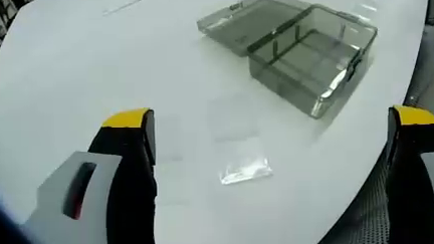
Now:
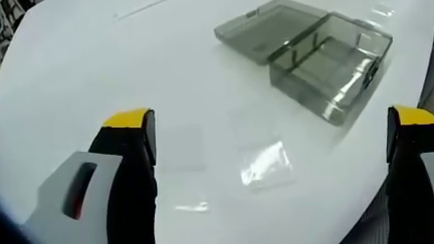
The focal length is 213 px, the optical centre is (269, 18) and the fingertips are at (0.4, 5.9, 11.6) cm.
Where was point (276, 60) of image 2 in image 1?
[256, 52]
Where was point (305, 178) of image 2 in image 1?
[284, 172]
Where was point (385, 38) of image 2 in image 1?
[370, 30]
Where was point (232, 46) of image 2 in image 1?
[214, 39]
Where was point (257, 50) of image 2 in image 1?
[238, 42]
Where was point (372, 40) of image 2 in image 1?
[358, 33]
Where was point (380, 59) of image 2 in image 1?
[363, 51]
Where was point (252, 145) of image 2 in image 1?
[231, 137]
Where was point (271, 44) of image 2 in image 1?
[252, 36]
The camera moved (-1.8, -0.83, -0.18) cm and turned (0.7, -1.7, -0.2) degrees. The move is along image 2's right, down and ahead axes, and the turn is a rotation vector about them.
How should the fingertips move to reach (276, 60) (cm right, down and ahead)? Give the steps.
Same point in image 1: (256, 52)
Lens distortion: small
With the camera's turn undone = (256, 52) rotated by (-0.7, 1.7, 0.2) degrees = (262, 55)
Parallax in x = 262 − 276 = -14 px
Pixels from centre = 262 − 269 = -7 px
Depth = (focal length × move right − pixels from centre × move ahead) / parallax = (213 × (-1.8) − (-7) × (-0.18)) / (-14) = (-383.4 − 1.26) / (-14) = -384.66 / (-14) = 27.5 cm
Right of the camera ≈ 1.0 cm
Down from the camera ≈ 5.6 cm
From the fingertips = (right, down, depth) − fingertips = (1.0, 5.6, 27.5) − (0.4, 5.9, 11.6) = (0.6, -0.3, 15.9) cm
Between the fingers? no
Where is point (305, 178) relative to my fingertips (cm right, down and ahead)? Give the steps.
Same point in image 1: (284, 172)
Lens distortion: too large to triangulate
Depth by eye ≈ 16.6 cm
Right of the camera ≈ 3.7 cm
Down from the camera ≈ 16.1 cm
From the fingertips = (right, down, depth) − fingertips = (3.7, 16.1, 16.6) − (0.4, 5.9, 11.6) = (3.3, 10.2, 5.0) cm
Between the fingers? no
